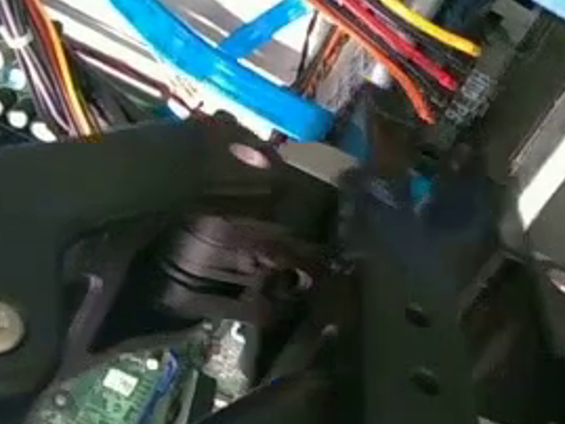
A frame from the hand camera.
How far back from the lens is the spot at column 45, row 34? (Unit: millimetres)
about 249 millimetres

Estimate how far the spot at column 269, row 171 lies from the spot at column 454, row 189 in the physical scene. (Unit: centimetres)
about 4.0 centimetres

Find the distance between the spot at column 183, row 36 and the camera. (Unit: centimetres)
about 16.1 centimetres

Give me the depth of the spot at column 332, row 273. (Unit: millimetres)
about 110 millimetres

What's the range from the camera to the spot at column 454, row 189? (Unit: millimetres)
about 140 millimetres

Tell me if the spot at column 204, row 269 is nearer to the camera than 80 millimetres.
nope

